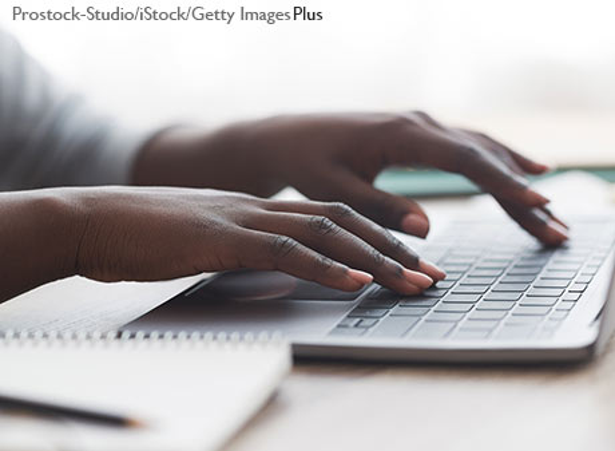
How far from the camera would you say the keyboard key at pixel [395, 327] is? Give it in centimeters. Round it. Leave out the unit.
67
